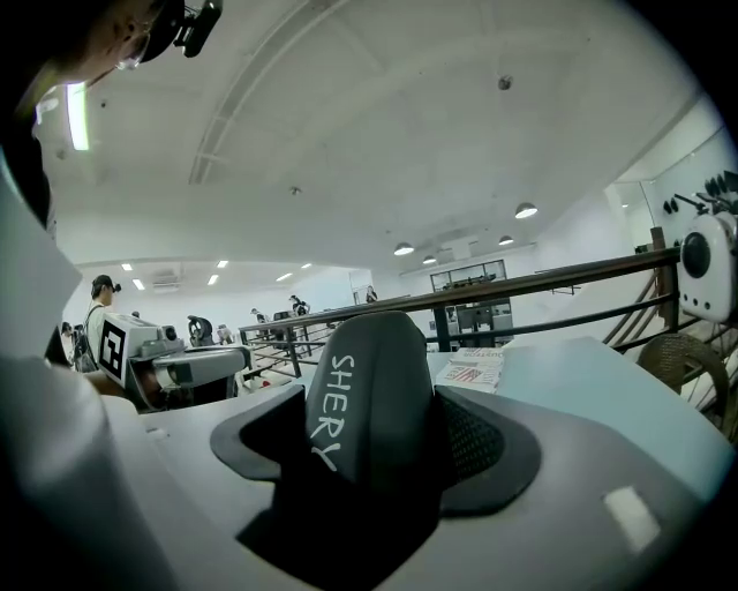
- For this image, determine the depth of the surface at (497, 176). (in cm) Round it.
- about 311 cm
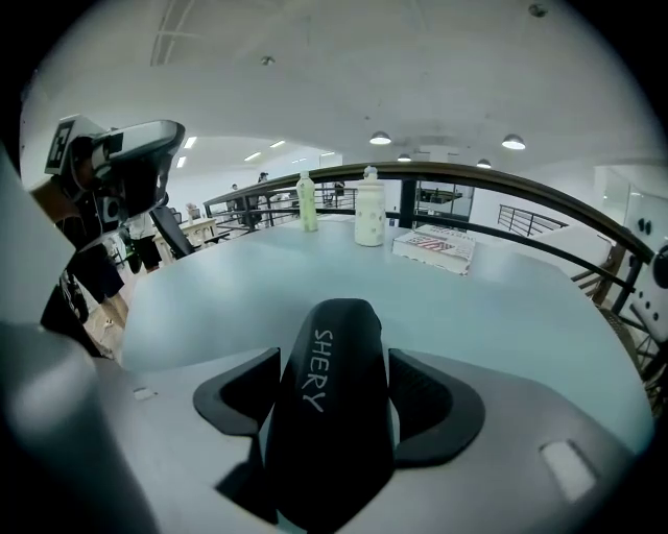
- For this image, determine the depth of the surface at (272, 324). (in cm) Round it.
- about 19 cm
